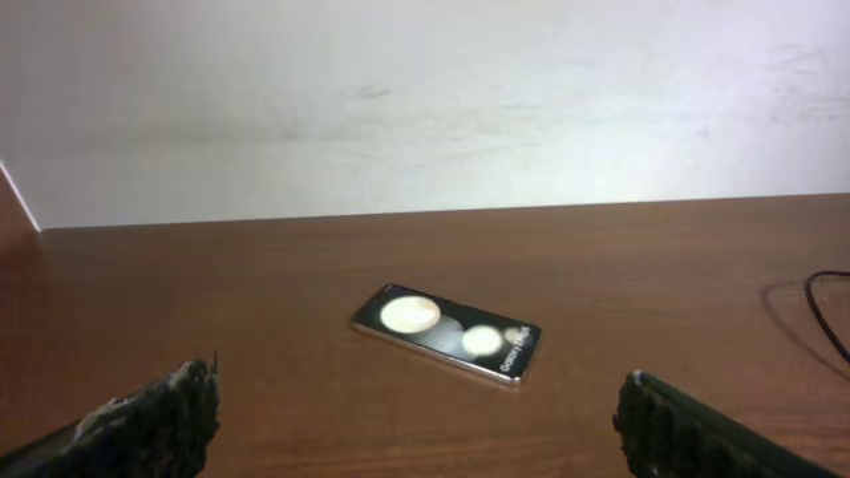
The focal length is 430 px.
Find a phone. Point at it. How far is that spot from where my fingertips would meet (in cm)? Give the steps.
Where the fingertips would meet: at (421, 392), depth: about 9.5 cm
Phone: at (482, 340), depth: about 37.4 cm
Ahead = object depth - fingertip depth = 37.4 - 9.5 = 27.9 cm
Right of the fingertips: about 5.0 cm
Down from the fingertips: about 5.3 cm
Total distance = sqrt(ahead^2 + right^2 + down^2) = sqrt(27.9^2 + 5.0^2 + 5.3^2) = 28.8 cm
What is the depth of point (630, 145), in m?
0.599
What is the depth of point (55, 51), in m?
0.521
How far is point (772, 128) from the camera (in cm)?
59.1
